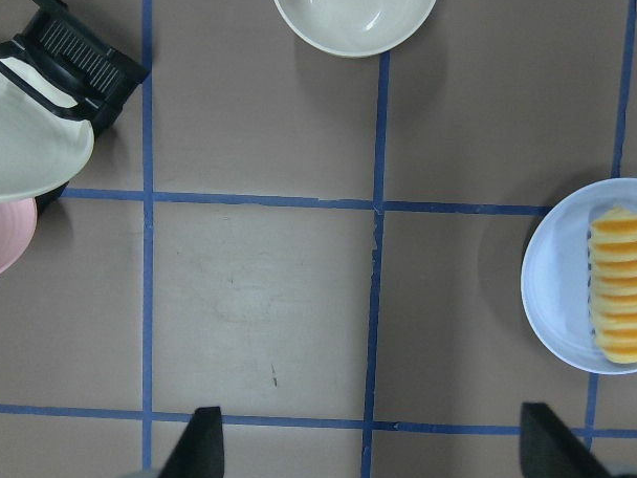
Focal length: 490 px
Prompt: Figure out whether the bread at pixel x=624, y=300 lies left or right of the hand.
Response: right

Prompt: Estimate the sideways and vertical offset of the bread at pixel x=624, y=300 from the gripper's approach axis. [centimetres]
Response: right 26.9 and down 3.6

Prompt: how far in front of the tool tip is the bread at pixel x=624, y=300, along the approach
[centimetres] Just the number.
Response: 30.8

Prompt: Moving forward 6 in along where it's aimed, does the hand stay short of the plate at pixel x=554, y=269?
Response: yes

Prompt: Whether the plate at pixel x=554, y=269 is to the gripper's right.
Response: yes

